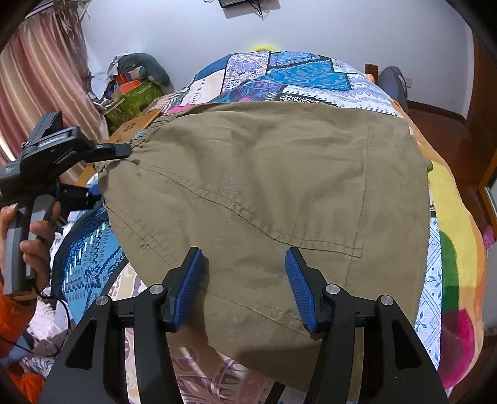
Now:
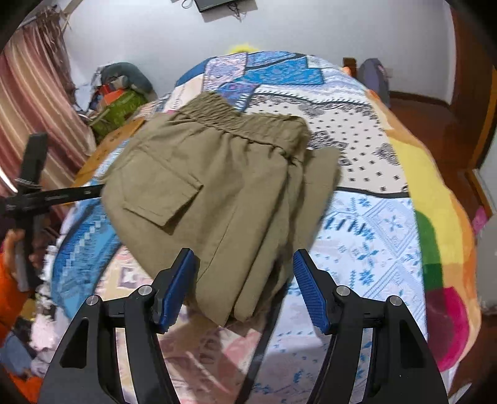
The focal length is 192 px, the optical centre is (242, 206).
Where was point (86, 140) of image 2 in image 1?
[99, 129]
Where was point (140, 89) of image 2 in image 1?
[157, 81]
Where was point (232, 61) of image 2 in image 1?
[254, 59]
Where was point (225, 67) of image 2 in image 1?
[247, 64]
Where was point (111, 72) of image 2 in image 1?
[129, 62]
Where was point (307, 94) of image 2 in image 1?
[335, 99]
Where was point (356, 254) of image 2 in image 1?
hidden
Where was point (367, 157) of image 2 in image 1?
hidden
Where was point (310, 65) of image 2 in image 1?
[335, 69]
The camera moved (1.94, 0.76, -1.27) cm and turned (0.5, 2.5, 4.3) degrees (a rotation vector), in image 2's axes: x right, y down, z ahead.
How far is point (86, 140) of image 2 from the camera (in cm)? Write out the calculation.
Match in image 1: (99, 129)
Lens distortion: too large to triangulate
Estimated depth ≈ 124.8 cm
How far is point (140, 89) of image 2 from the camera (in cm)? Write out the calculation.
Match in image 1: (157, 81)
Lens distortion: too large to triangulate
Estimated depth ≈ 133.5 cm
